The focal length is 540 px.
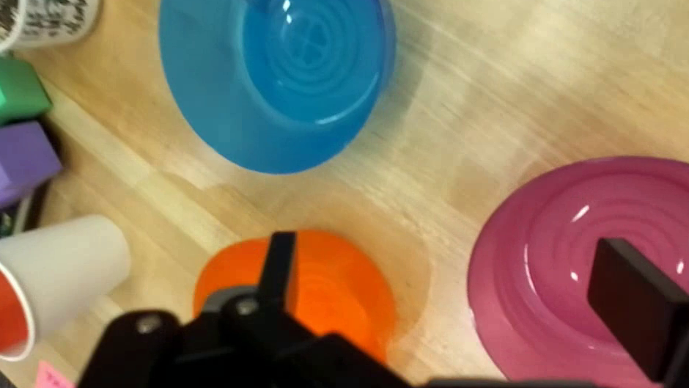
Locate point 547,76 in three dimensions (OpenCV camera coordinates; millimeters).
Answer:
(89, -51, 234)

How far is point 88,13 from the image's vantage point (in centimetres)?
32.9

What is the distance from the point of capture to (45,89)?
0.38 m

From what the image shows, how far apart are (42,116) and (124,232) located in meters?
0.10

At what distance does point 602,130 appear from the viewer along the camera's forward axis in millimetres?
231

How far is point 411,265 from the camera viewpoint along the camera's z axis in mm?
293

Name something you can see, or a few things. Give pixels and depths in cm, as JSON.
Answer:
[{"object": "blue bowl", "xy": [311, 56], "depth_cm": 28.1}, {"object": "pink bowl", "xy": [524, 260], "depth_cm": 25.9}, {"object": "orange bowl", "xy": [348, 291], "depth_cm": 26.4}]

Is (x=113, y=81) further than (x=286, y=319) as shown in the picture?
Yes

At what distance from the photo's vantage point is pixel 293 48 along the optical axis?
0.933 ft

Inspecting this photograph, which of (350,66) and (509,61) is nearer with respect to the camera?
(509,61)

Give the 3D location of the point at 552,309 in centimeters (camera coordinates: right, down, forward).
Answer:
(10.1, 5.6, 26.0)

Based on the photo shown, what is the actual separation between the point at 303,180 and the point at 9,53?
246 millimetres

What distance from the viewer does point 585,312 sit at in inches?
10.01

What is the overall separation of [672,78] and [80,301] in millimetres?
357

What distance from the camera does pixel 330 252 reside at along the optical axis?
0.29m

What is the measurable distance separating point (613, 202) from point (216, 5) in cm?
21.4

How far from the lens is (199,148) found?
33.6 cm

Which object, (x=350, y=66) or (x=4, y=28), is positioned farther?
(x=4, y=28)
